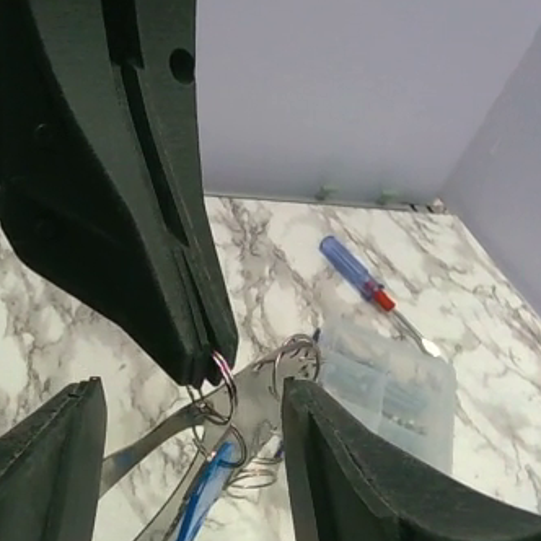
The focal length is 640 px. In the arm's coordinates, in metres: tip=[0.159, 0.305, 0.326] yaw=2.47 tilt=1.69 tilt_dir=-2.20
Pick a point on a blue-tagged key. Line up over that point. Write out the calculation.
Blue-tagged key: at (209, 491)
Spot straight below the gripper: below the image
Error right in the image ≈ 0.017 m
Error up in the image ≈ 0.003 m
Image right, in the arm's axes = (cos(yaw), sin(yaw)) = (cos(2.47), sin(2.47)) = (-0.783, 0.622)
Image up, in the arm's axes = (-sin(yaw), cos(yaw)) = (-0.622, -0.783)
Move = error right · image right + error up · image up = 0.017 · (-0.783, 0.622) + 0.003 · (-0.622, -0.783) = (-0.015, 0.008) m
Goal = tip + move = (0.159, 0.305) + (-0.015, 0.008) = (0.144, 0.313) m
Length of the move = √((-0.015)² + 0.008²) = 0.017 m
Lined up before the move (within 0.02 m)? 0.017 < 0.02, so yes
